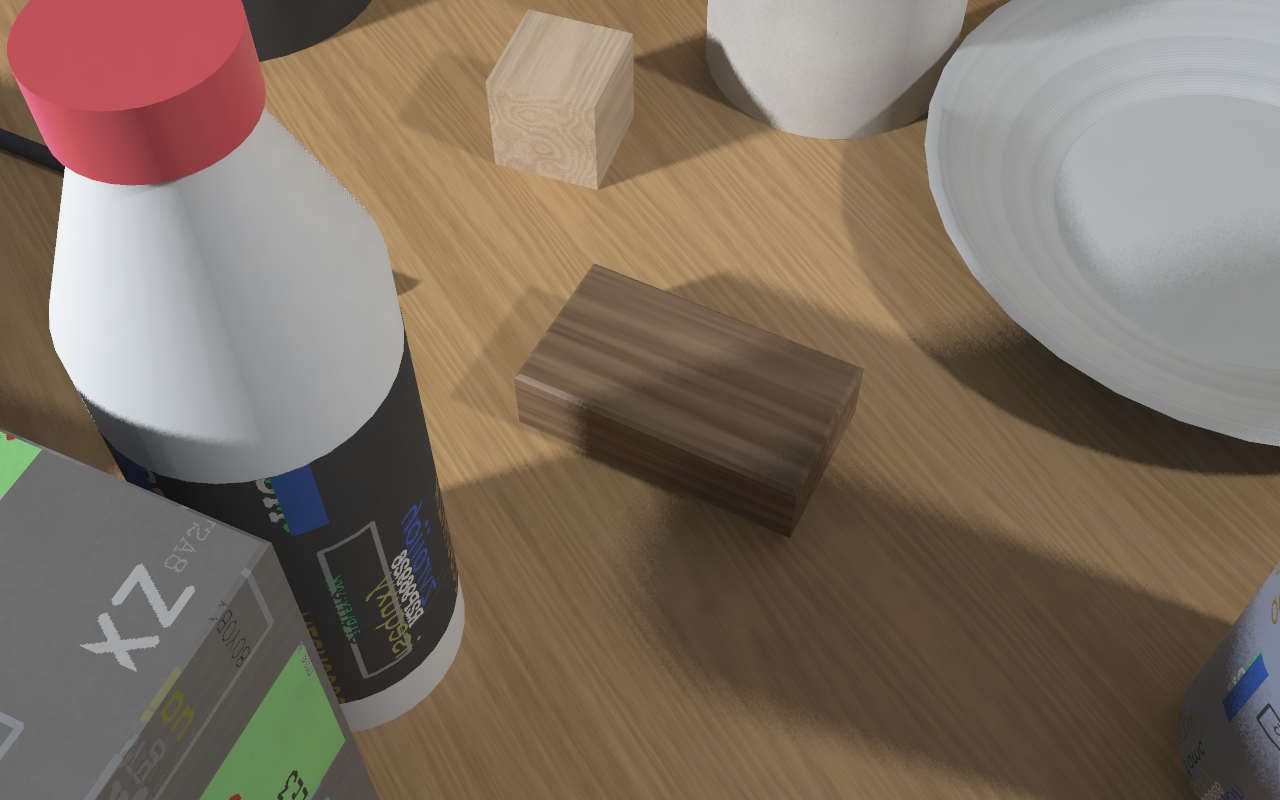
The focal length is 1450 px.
the spot at (x=799, y=455) range from camera: 32.5 cm
the bottle at pixel (x=242, y=328) camera depth: 20.7 cm
measured depth of the block at pixel (x=561, y=98): 37.7 cm
the spot at (x=607, y=419) depth (from camera): 33.3 cm
depth to the spot at (x=638, y=201): 39.7 cm
the spot at (x=114, y=483) camera distance: 19.9 cm
closest to lens, the spot at (x=385, y=750) or the spot at (x=1160, y=47): the spot at (x=385, y=750)
